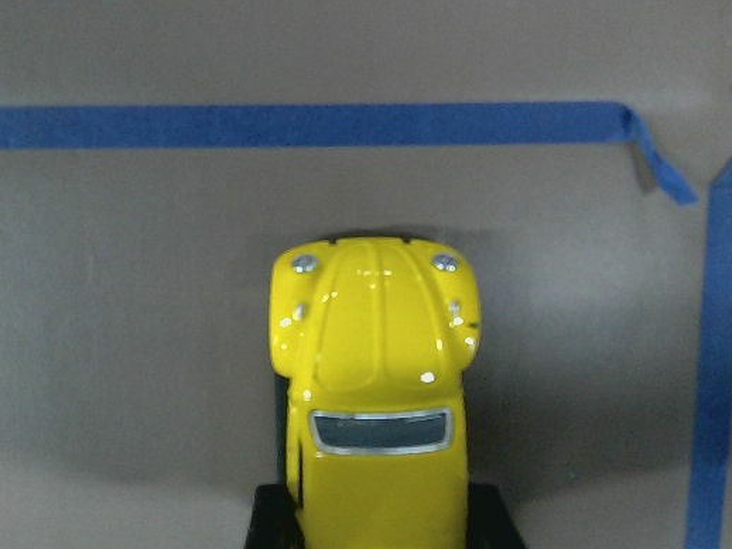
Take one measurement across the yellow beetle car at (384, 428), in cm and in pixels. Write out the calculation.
True span: about 3.9 cm
Edge pixels: (286, 428), (465, 428)
Span in pixels = 465 - 286 = 179 px
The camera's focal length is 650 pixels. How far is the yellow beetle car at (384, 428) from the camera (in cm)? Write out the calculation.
Distance from the camera = focal length * true span / span in pixels = 650 * 3.9 / 179 = 14.2 cm
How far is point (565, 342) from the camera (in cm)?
17.4
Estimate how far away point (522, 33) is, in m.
0.162
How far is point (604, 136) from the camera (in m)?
0.166
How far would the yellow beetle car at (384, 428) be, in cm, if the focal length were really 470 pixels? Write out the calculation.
Distance from the camera = focal length * true span / span in pixels = 470 * 3.9 / 179 = 10.2 cm
